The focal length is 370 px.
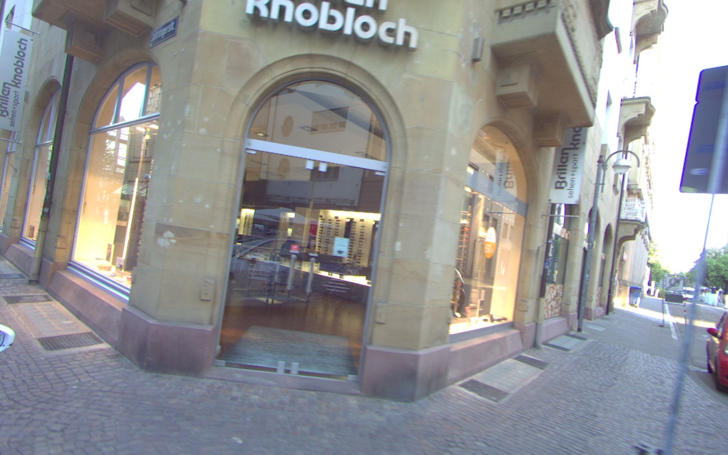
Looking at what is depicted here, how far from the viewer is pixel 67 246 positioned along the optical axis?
6.00 m

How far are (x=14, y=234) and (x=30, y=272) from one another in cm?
256

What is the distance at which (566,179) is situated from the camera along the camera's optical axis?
6816 mm

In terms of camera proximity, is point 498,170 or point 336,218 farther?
point 336,218

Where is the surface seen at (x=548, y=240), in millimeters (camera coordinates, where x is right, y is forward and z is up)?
(3615, 7413, -62)

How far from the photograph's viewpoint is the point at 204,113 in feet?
11.7

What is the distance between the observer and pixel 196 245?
11.6 feet

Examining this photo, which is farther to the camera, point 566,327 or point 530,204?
point 566,327

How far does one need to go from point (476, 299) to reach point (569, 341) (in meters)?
3.11

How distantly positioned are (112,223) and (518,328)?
7398mm

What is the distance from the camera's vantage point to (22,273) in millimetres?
6944

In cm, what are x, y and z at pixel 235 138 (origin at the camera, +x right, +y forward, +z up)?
(-126, 363, 92)

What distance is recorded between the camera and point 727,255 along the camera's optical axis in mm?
79331

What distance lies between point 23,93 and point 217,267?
8904 millimetres

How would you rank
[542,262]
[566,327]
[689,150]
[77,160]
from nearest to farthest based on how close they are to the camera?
[689,150] < [77,160] < [542,262] < [566,327]

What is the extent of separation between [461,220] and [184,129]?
3.01 m

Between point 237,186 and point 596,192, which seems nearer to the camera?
point 237,186

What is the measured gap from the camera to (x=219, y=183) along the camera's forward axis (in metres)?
3.58

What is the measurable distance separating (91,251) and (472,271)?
247 inches

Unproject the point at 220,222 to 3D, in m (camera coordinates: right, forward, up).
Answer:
(-1.41, 3.61, 0.15)

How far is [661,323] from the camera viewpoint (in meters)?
17.6

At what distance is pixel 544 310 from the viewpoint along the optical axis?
7.18 metres

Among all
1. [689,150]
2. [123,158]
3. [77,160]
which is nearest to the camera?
[689,150]
